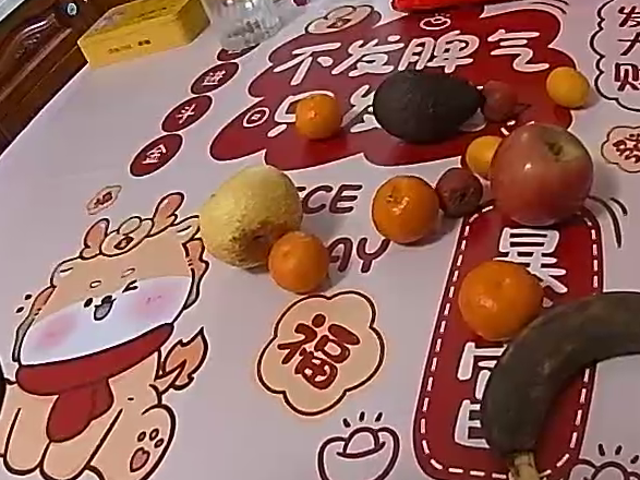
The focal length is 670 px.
Using the usual image convention with the origin at the top-left corner, which has a smaller row index: the apple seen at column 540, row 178 or the orange seen at column 497, row 296?
the apple
If a caption for this image read 'the avocado is on the left, the banana is on the right', would the caption contain an error?
no
In the camera image, which way does the gripper travel when it goes straight from the avocado over to the banana: right or left?
right
Does the apple lie within pixel columns 0 to width / 2?
no
